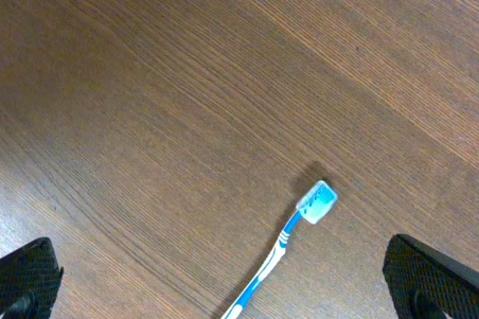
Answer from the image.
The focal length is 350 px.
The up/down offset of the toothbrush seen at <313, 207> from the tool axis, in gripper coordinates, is 13.0 centimeters down.
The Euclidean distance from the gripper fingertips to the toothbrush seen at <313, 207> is 24.1 centimeters.
